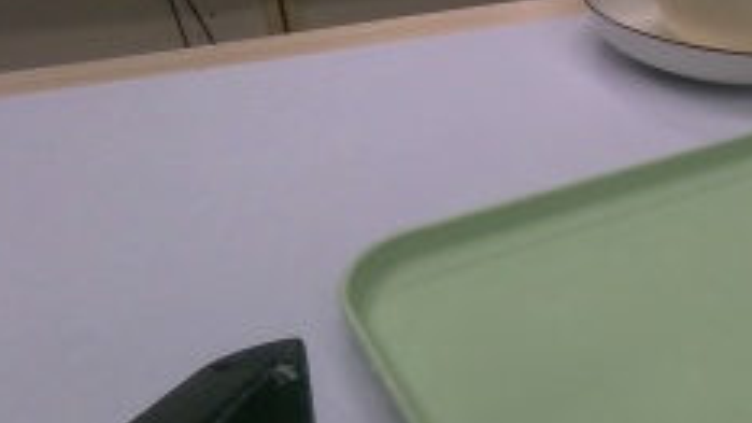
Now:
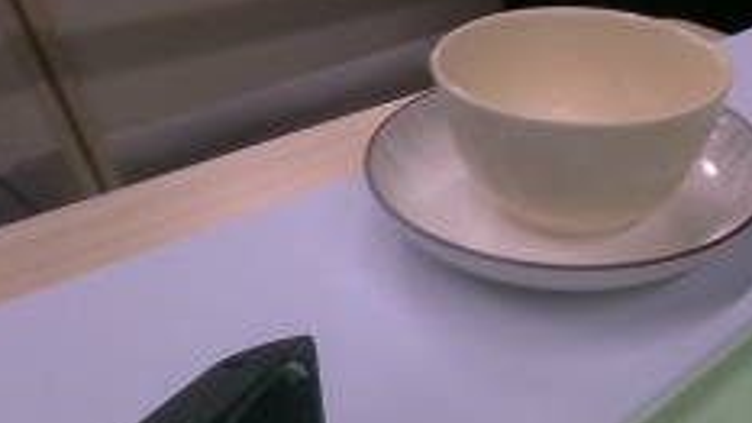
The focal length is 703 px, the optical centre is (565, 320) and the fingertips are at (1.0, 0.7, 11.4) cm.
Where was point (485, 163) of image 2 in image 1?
out of view
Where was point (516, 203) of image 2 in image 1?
[686, 23]
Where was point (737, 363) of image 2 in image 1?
out of view
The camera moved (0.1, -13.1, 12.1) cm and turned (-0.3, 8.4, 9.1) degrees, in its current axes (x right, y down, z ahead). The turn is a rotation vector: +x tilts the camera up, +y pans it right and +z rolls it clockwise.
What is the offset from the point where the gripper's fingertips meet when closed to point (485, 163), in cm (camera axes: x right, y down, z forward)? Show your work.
Same point in image 1: out of view, so can't triangulate
Depth ≈ 26.8 cm
Right of the camera = (x − centre x) × depth / focal length = (485 − 565) × 26.8 / 703 = -3.0 cm
Down from the camera = (y − centre y) × depth / focal length = (163 − 320) × 26.8 / 703 = -6.0 cm
From the fingertips = (right, down, depth) − fingertips = (-3.0, -6.0, 26.8) − (1.0, 0.7, 11.4) = (-4.0, -6.7, 15.4) cm
Would closing now pinch that exact spot? no
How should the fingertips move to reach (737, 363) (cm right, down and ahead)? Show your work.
Same point in image 1: out of view, so can't triangulate
Depth ≈ 24.7 cm
Right of the camera = (x − centre x) × depth / focal length = (737 − 565) × 24.7 / 703 = 6.0 cm
Down from the camera = (y − centre y) × depth / focal length = (363 − 320) × 24.7 / 703 = 1.5 cm
From the fingertips = (right, down, depth) − fingertips = (6.0, 1.5, 24.7) − (1.0, 0.7, 11.4) = (5.0, 0.8, 13.3) cm
Would closing now pinch that exact spot? no
